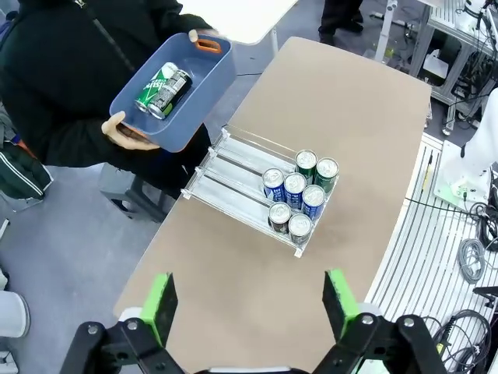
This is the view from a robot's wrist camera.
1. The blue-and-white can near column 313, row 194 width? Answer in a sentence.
The breadth of the blue-and-white can near column 313, row 194 is about 4.8 centimeters.
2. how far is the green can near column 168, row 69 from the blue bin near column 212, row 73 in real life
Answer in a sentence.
The blue bin near column 212, row 73 and the green can near column 168, row 69 are 13.9 centimeters apart.
